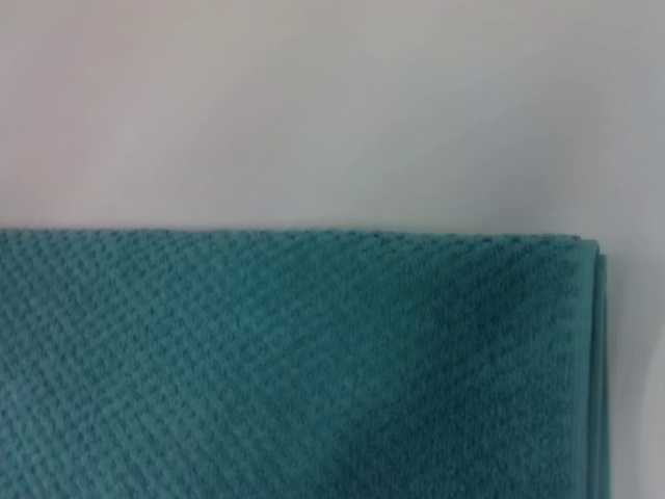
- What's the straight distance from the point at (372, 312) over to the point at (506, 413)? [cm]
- About 6.7 cm apart.
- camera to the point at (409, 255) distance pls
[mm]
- Depth: 279 mm.
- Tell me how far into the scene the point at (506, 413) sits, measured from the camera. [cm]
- Estimated at 26.3 cm.
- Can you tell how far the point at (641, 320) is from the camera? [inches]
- Roughly 10.5 in.
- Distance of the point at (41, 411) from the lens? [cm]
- Its depth is about 29.6 cm.
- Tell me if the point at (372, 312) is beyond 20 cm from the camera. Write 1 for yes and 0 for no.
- 1
